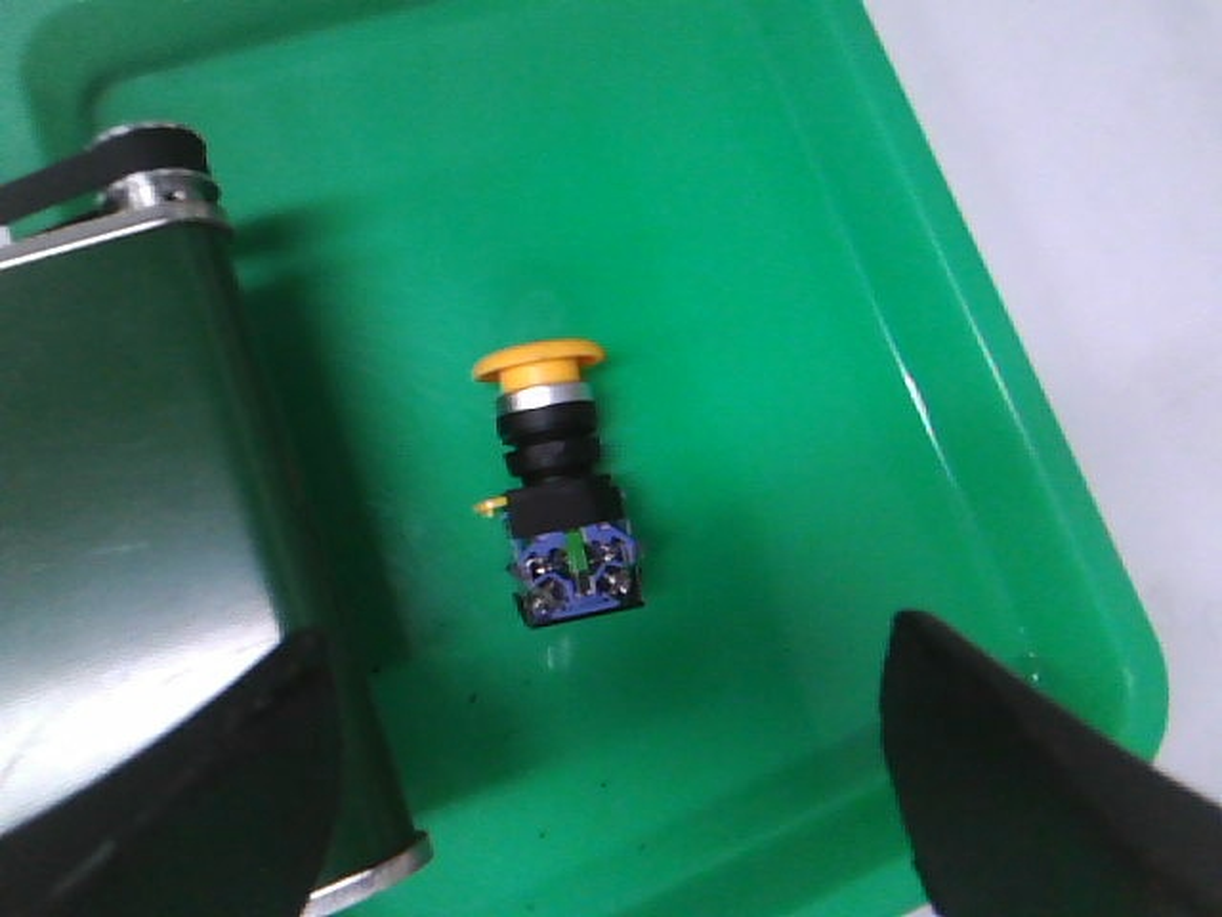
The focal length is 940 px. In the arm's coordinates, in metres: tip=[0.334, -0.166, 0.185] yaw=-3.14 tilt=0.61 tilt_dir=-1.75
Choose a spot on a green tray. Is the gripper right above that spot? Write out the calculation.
Green tray: at (697, 186)
Spot straight below the gripper: (556, 678)
Gap right in the picture ~ 0.047 m
Gap up in the picture ~ 0.158 m
Picture right, in the arm's axes = (cos(yaw), sin(yaw)) = (cos(-3.14), sin(-3.14)) = (-1.000, -0.002)
Picture up, in the arm's axes = (-sin(yaw), cos(yaw)) = (0.002, -1.000)
Move = gap right * picture right + gap up * picture up = 0.047 * (-1.000, -0.002) + 0.158 * (0.002, -1.000) = (-0.047, -0.158) m
Goal = tip + move = (0.334, -0.166) + (-0.047, -0.158) = (0.287, -0.324) m
Length of the move = sqrt((-0.047)**2 + (-0.158)**2) = 0.165 m
Lined up (within 0.02 m)? 0.165 >= 0.02, so no
